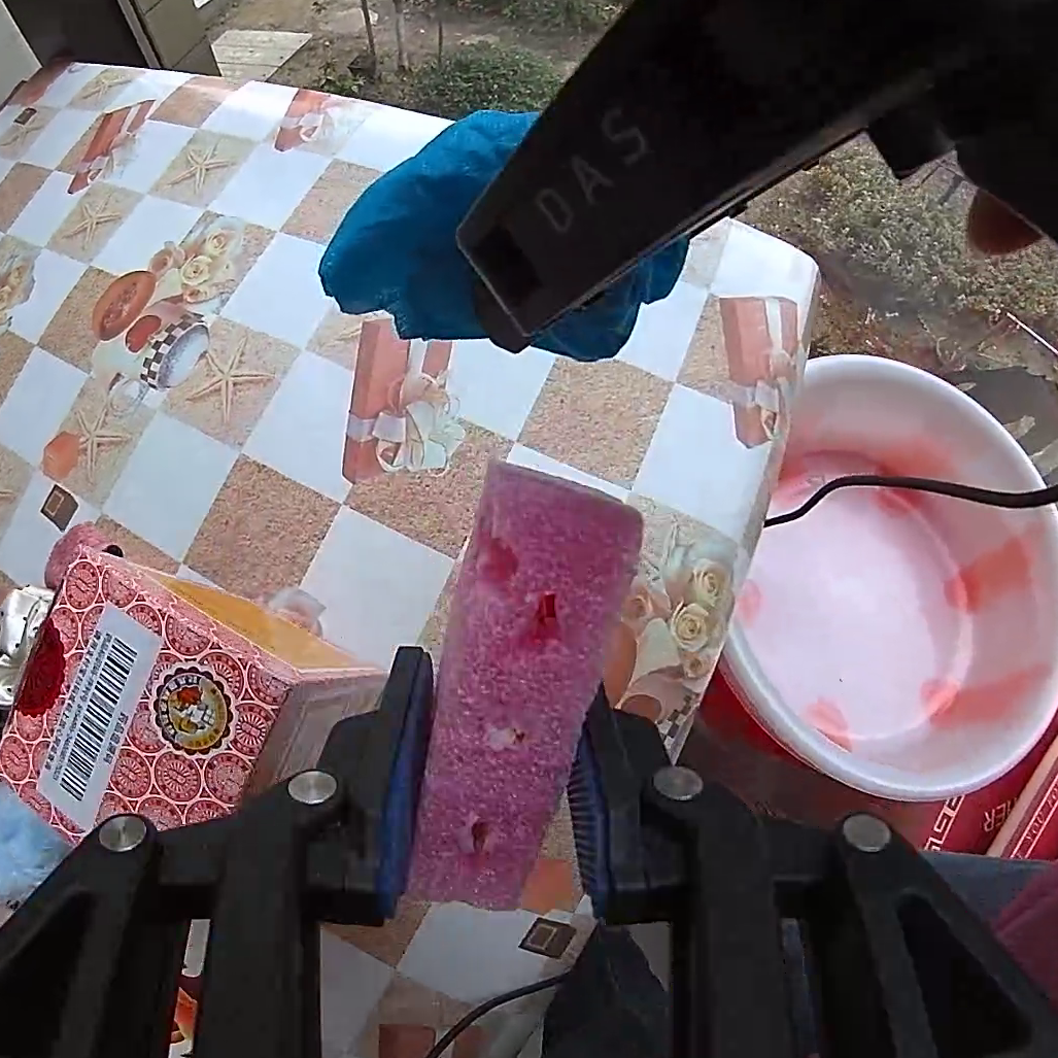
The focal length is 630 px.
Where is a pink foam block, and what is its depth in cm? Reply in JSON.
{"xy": [548, 565], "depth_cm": 8.4}
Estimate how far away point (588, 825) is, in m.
0.08
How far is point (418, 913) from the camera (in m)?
0.26
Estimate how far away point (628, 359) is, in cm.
32.9
